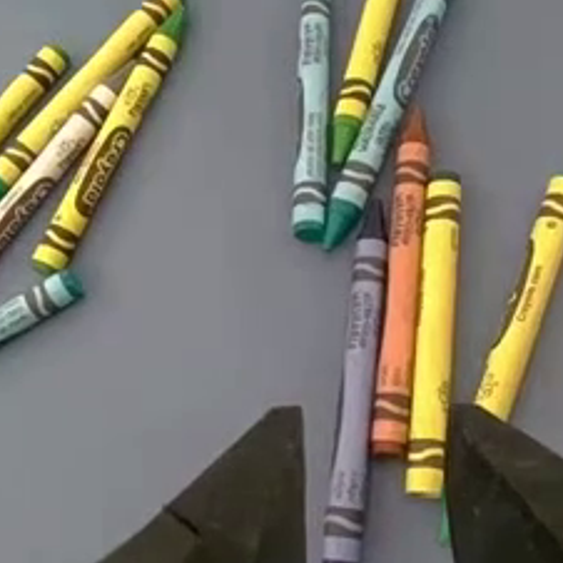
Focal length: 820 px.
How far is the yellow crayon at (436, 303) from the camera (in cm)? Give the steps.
Actual size ≈ 7.8 cm
Opposite edges: (423, 497), (445, 174)
Apparent size = √((445 − 423)² + (497 − 174)²) = 324 px
Distance = focal length × actual size / apparent size = 820 × 7.8 / 324 = 19.7 cm
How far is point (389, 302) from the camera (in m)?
0.194
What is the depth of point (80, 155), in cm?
23.8
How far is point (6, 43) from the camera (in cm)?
26.4
